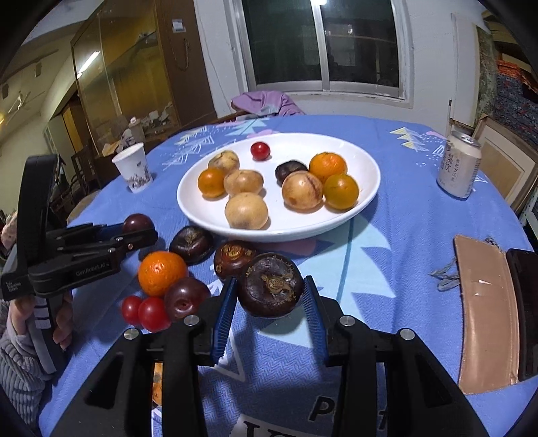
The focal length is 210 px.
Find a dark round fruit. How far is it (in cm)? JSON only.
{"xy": [269, 290], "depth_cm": 10.9}
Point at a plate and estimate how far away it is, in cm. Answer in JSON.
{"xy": [284, 146], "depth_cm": 33.8}
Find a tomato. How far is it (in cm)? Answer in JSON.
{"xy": [152, 314], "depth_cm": 13.1}
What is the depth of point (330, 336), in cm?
7.0
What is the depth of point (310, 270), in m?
0.18
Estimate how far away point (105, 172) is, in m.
1.28
